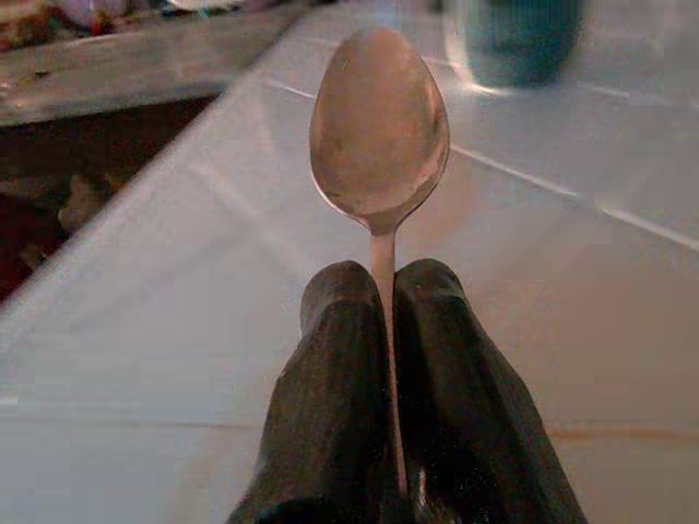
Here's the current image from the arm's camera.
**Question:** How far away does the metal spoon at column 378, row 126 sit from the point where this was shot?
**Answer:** Approx. 124 millimetres.

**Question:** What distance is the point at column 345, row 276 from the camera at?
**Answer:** Approx. 85 millimetres.

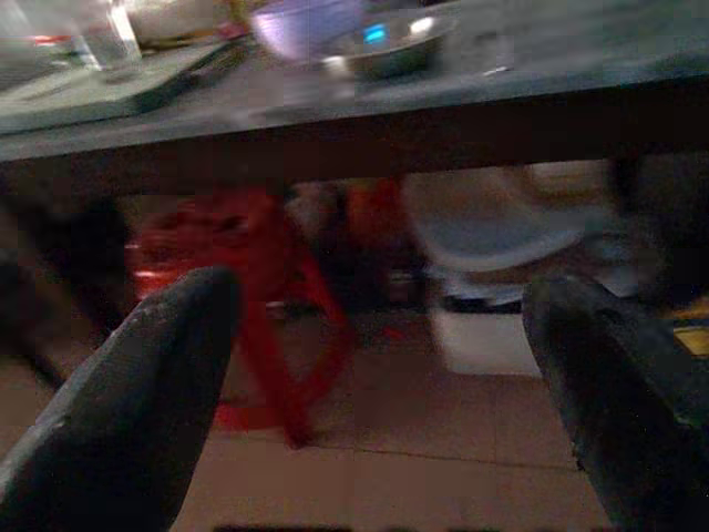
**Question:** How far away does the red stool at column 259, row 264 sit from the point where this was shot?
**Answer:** Approx. 838 millimetres.

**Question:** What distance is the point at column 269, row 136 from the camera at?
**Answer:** Approx. 460 millimetres.

